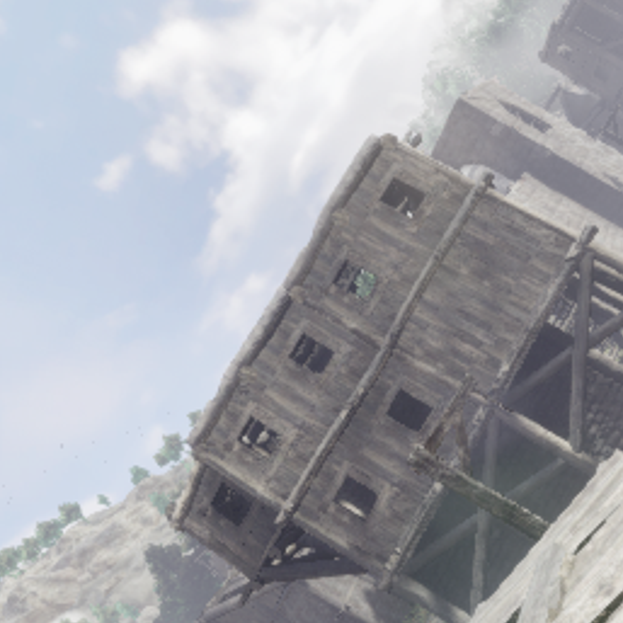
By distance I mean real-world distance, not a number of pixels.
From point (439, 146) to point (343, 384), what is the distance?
69.9 feet

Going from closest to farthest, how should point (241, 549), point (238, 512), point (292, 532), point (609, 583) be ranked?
point (609, 583) → point (241, 549) → point (292, 532) → point (238, 512)

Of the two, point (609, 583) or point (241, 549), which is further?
point (241, 549)

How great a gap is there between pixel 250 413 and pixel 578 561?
1415 centimetres

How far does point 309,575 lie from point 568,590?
16417mm

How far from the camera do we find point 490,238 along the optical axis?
18534 mm

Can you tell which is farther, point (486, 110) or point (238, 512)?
point (486, 110)

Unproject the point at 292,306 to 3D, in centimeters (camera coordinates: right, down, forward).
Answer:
(-31, -10, 1947)

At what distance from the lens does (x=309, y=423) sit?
19.0m

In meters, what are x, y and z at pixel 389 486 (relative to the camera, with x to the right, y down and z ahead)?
(1.94, 4.16, 18.28)

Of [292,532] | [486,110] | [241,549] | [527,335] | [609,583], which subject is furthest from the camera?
[486,110]

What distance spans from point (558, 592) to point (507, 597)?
54.3 inches

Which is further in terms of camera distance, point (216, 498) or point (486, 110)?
point (486, 110)

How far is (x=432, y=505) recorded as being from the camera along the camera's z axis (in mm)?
17977

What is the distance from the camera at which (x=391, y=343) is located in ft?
61.2

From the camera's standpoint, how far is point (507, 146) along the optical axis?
35.6m

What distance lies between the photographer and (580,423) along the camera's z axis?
17.5 meters

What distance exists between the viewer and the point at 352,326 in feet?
62.4

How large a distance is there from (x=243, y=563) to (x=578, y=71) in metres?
39.6

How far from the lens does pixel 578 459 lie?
1740 centimetres

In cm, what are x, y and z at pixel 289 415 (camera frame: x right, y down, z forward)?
(-37, 254, 1913)

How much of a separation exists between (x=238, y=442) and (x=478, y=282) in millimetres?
6971

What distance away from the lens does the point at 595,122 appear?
170ft
